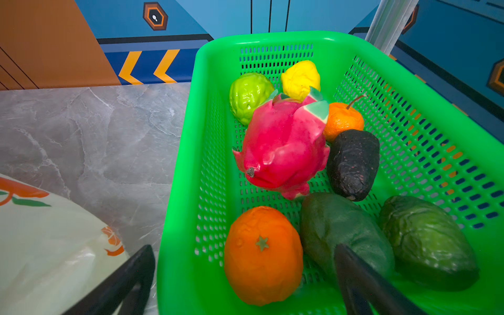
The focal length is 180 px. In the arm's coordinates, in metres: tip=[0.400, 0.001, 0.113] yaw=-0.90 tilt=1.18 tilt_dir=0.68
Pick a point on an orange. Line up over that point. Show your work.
Orange: at (263, 250)
Spot straight below the gripper: (246, 270)
Error right in the image ≈ 0.014 m
Error up in the image ≈ 0.012 m
Image right, in the arm's axes = (cos(yaw), sin(yaw)) = (cos(-0.90), sin(-0.90)) = (0.622, -0.783)
Image up, in the arm's axes = (-sin(yaw), cos(yaw)) = (0.783, 0.622)
Move = error right × image right + error up × image up = 0.014 × (0.622, -0.783) + 0.012 × (0.783, 0.622) = (0.018, -0.003) m
Goal = tip + move = (0.400, 0.001) + (0.018, -0.003) = (0.418, -0.002) m
Length of the move = √(0.018² + (-0.003)²) = 0.018 m
Lined up to begin with (within 0.02 m)? 0.018 < 0.02, so yes
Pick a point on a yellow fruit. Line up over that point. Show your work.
Yellow fruit: at (302, 77)
Spot straight below the gripper: (246, 270)
Error right in the image ≈ 0.093 m
Error up in the image ≈ 0.247 m
Image right, in the arm's axes = (cos(yaw), sin(yaw)) = (cos(-0.90), sin(-0.90)) = (0.622, -0.783)
Image up, in the arm's axes = (-sin(yaw), cos(yaw)) = (0.783, 0.622)
Move = error right × image right + error up × image up = 0.093 × (0.622, -0.783) + 0.247 × (0.783, 0.622) = (0.251, 0.081) m
Goal = tip + move = (0.400, 0.001) + (0.251, 0.081) = (0.651, 0.082) m
Length of the move = √(0.251² + 0.081²) = 0.264 m
Lined up to begin with (within 0.02 m)? 0.264 ≥ 0.02, so no
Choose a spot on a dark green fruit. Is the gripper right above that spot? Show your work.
Dark green fruit: at (433, 250)
Spot straight below the gripper: (246, 270)
Error right in the image ≈ 0.143 m
Error up in the image ≈ 0.010 m
Image right, in the arm's axes = (cos(yaw), sin(yaw)) = (cos(-0.90), sin(-0.90)) = (0.622, -0.783)
Image up, in the arm's axes = (-sin(yaw), cos(yaw)) = (0.783, 0.622)
Move = error right × image right + error up × image up = 0.143 × (0.622, -0.783) + 0.010 × (0.783, 0.622) = (0.097, -0.106) m
Goal = tip + move = (0.400, 0.001) + (0.097, -0.106) = (0.497, -0.105) m
Length of the move = √(0.097² + (-0.106)²) = 0.144 m
Lined up (within 0.02 m)? 0.144 ≥ 0.02, so no
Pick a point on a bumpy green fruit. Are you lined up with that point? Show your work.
Bumpy green fruit: at (252, 88)
Spot straight below the gripper: (246, 270)
Error right in the image ≈ 0.012 m
Error up in the image ≈ 0.199 m
Image right, in the arm's axes = (cos(yaw), sin(yaw)) = (cos(-0.90), sin(-0.90)) = (0.622, -0.783)
Image up, in the arm's axes = (-sin(yaw), cos(yaw)) = (0.783, 0.622)
Move = error right × image right + error up × image up = 0.012 × (0.622, -0.783) + 0.199 × (0.783, 0.622) = (0.163, 0.114) m
Goal = tip + move = (0.400, 0.001) + (0.163, 0.114) = (0.563, 0.115) m
Length of the move = √(0.163² + 0.114²) = 0.199 m
Lined up (within 0.02 m)? 0.199 ≥ 0.02, so no
